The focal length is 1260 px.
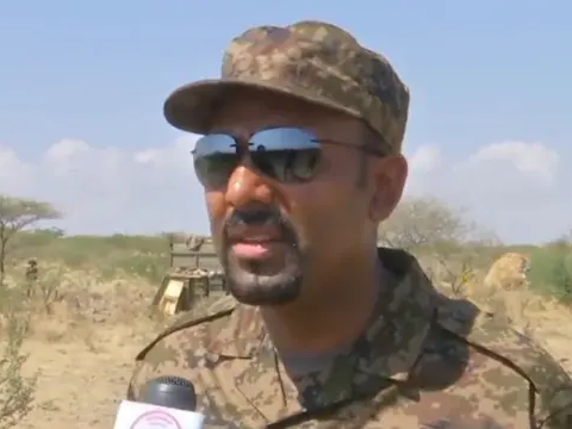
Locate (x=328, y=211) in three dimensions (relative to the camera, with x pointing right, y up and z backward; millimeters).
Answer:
(77, 5, -2282)

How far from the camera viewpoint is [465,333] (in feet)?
8.05

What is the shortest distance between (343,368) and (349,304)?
0.12 m

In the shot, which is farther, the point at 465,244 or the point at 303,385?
the point at 465,244

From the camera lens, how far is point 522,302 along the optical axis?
25.2m

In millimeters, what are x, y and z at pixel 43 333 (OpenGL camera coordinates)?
(-3655, -1787, -18853)

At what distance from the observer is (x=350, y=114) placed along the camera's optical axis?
228 centimetres

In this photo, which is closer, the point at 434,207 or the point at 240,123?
the point at 240,123

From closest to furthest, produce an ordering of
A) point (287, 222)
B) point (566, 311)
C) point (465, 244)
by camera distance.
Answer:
point (287, 222)
point (566, 311)
point (465, 244)

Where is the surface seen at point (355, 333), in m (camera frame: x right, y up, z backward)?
(0.13, -0.23, -2.43)

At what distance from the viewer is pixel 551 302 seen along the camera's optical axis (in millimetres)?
27667

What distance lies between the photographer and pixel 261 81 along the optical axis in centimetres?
226

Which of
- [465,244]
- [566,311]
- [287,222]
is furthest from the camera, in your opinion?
[465,244]

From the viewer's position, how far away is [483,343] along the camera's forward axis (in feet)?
7.95

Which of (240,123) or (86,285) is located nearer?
(240,123)

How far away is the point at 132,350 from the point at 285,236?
53.1ft

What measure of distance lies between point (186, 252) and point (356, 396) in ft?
72.8

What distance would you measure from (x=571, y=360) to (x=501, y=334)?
588 inches

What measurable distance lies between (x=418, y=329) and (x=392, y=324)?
0.06 m

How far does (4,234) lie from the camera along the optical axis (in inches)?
1267

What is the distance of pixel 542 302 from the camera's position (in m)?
27.4

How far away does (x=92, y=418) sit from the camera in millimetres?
11826

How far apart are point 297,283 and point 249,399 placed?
0.36 m
